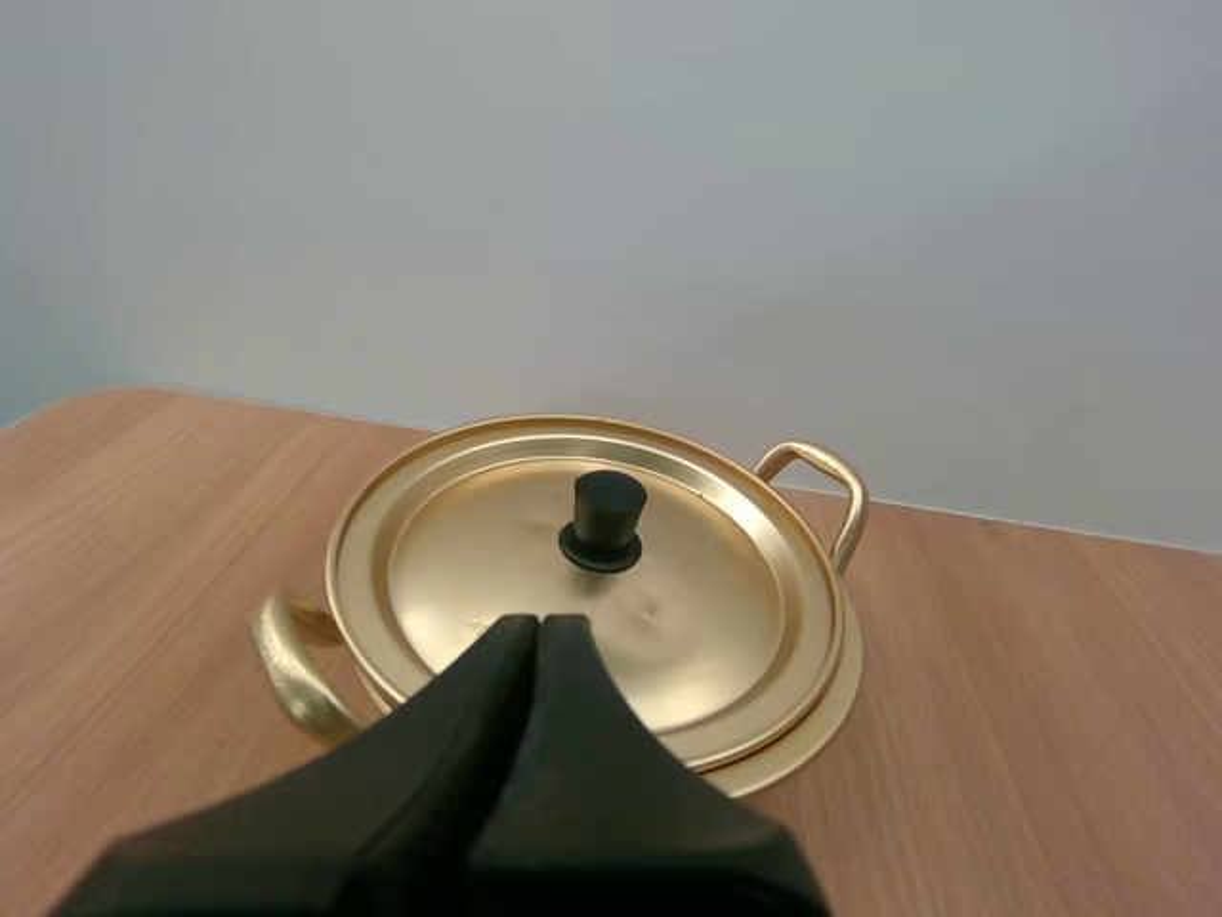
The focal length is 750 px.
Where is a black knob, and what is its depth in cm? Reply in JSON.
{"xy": [604, 520], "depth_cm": 22.5}
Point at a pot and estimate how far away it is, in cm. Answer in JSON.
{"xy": [825, 690], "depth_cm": 21.1}
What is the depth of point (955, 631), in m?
0.347
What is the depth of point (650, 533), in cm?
25.5
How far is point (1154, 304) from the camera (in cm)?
37.1
